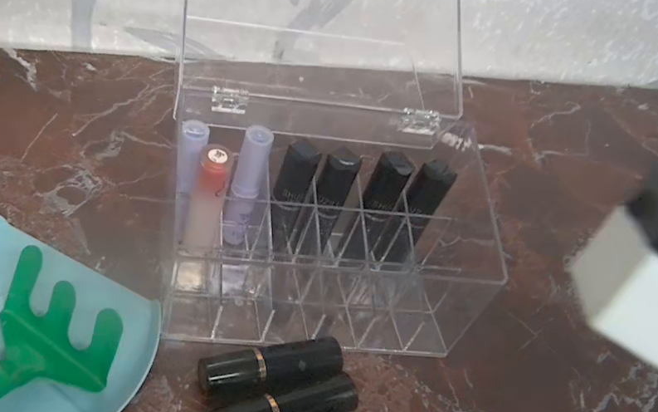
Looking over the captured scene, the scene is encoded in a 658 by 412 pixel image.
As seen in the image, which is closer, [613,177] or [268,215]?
[268,215]

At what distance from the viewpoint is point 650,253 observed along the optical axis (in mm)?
136

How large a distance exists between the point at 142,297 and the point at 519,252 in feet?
0.94

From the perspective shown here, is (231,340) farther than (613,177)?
No

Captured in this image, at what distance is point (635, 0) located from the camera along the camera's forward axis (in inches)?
27.92

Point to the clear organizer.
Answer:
(304, 317)

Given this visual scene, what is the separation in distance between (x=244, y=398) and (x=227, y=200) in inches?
3.84

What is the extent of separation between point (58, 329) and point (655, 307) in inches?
9.56

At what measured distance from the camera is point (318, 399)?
0.974ft

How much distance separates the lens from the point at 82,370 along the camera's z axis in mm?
264

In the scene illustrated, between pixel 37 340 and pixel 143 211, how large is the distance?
0.12m

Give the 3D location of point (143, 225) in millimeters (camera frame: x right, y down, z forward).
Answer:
(-125, 13, 357)

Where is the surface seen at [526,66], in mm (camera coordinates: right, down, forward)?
(212, -151, 721)

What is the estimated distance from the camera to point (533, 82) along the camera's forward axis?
668mm

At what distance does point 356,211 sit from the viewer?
0.36 metres

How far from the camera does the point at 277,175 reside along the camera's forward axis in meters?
0.35

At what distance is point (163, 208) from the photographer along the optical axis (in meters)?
0.37

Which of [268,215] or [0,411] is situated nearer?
[0,411]
